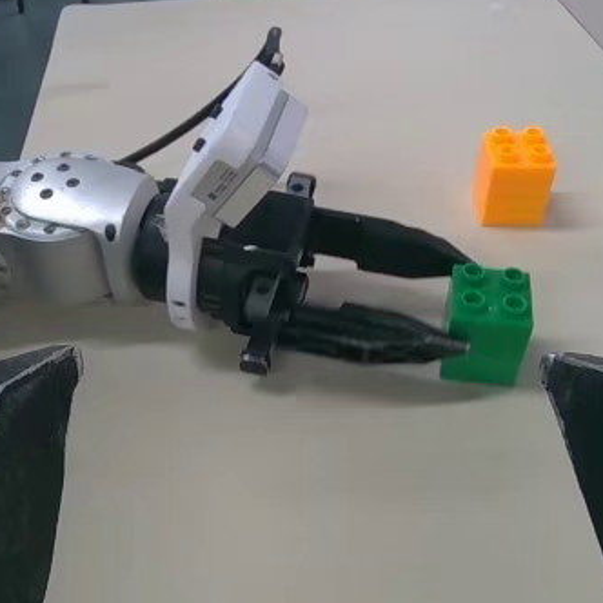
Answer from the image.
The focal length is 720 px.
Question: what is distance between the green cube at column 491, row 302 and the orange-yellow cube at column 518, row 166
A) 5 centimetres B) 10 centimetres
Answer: B

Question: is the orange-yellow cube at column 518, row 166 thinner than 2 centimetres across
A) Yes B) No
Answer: B

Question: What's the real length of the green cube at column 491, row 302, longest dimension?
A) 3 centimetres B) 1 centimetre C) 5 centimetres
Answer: C

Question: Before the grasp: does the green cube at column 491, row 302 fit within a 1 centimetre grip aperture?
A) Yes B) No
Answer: B

